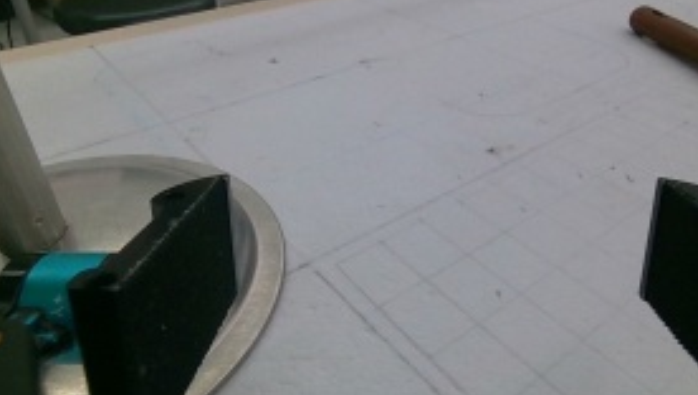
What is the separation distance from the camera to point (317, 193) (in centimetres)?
22.3

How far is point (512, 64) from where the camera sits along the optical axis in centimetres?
32.8

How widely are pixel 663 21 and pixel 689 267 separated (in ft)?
1.055

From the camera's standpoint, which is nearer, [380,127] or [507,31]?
[380,127]

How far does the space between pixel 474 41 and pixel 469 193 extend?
0.178m

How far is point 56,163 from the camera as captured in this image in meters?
0.241

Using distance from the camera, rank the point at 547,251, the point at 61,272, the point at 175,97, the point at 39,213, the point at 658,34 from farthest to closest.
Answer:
the point at 658,34
the point at 175,97
the point at 547,251
the point at 39,213
the point at 61,272

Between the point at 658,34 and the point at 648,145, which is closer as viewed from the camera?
the point at 648,145

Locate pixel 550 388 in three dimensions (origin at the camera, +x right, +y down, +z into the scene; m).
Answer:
(0.055, 0.052, 0.146)

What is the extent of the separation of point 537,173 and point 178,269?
0.183 metres

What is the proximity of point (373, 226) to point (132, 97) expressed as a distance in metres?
0.168

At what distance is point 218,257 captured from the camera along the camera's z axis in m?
0.098

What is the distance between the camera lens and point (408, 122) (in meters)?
0.270

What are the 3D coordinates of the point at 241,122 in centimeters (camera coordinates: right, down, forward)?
(-5.2, -3.7, 27.3)

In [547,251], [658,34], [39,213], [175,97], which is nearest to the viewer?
[39,213]

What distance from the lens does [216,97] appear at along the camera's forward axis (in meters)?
0.297

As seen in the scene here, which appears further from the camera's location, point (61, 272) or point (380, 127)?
point (380, 127)

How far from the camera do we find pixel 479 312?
0.555 ft

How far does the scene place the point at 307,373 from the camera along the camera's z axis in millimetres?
154

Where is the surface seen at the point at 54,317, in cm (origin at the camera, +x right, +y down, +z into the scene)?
(-4.0, 1.6, 7.8)

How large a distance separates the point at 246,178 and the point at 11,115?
0.307 ft

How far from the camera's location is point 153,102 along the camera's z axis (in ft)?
0.959

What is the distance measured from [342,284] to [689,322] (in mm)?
111
